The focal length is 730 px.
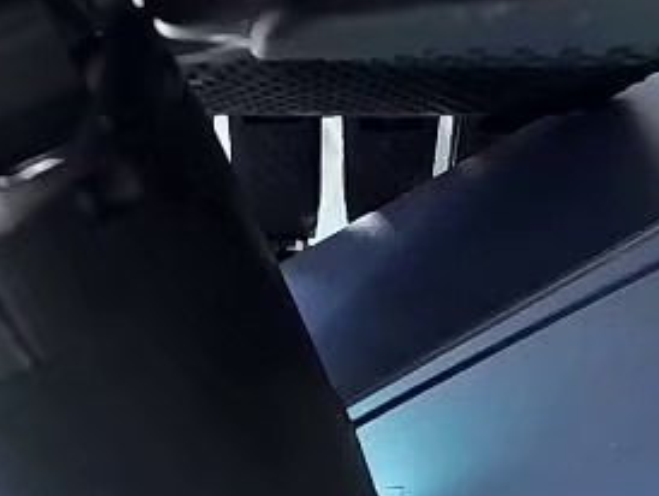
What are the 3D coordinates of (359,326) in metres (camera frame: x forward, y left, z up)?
(0.099, -0.004, -0.011)

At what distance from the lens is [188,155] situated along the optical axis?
0.191ft

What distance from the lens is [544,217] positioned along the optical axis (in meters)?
0.105

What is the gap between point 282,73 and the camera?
94 mm

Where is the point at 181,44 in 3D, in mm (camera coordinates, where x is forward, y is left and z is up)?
(67, 14, 19)

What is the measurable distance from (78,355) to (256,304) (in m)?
0.015

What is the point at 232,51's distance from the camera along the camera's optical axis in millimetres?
83

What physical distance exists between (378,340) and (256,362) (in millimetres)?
45

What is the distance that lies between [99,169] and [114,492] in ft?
0.083

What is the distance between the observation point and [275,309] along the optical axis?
0.062m

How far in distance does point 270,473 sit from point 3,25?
1.55 inches

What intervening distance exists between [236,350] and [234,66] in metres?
0.050

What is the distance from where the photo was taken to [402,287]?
10.1 centimetres

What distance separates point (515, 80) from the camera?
9.9 centimetres

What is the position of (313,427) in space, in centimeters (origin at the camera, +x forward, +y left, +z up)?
(6.0, 0.1, -1.5)

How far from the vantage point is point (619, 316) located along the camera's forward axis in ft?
0.333

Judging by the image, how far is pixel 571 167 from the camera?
0.108 metres
